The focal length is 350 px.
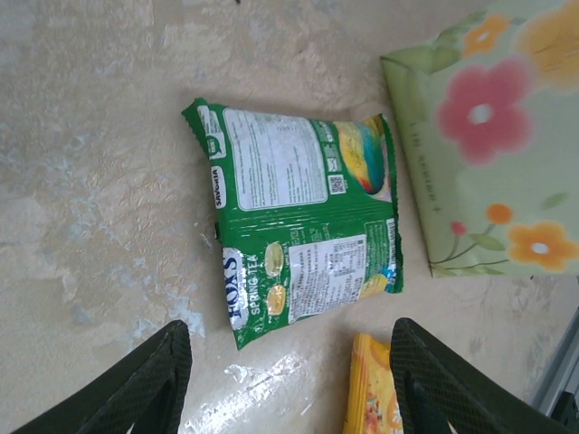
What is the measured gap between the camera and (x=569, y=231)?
0.220 meters

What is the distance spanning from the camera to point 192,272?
0.639 feet

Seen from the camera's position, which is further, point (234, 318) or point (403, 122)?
point (403, 122)

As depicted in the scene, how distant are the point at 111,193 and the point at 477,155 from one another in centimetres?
23.7

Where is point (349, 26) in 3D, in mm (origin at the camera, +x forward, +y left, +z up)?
(290, -53, 156)

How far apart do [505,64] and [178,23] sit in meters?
0.203

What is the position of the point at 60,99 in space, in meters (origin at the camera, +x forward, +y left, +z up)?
(0.165, 0.107, 0.055)

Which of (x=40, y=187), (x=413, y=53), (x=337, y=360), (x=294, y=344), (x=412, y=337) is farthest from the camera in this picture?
(x=413, y=53)

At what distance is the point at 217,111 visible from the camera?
189 mm

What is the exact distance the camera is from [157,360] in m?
0.076

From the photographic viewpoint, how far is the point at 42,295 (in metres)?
0.154

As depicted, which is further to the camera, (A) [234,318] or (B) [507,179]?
(B) [507,179]

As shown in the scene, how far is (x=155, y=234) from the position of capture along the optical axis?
18.5 centimetres

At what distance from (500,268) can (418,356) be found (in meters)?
0.235

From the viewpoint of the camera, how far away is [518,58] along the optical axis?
0.214 meters

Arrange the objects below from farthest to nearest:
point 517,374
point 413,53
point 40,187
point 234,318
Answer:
point 517,374 > point 413,53 > point 234,318 > point 40,187

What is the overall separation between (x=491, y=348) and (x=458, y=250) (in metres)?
0.167

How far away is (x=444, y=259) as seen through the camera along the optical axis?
304 mm

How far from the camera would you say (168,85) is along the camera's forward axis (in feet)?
0.644

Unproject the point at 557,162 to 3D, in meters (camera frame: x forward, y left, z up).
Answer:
(0.212, -0.165, 0.032)

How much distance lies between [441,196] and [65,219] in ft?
0.845

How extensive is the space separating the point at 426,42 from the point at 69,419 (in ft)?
0.979

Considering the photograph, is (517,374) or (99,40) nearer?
(99,40)
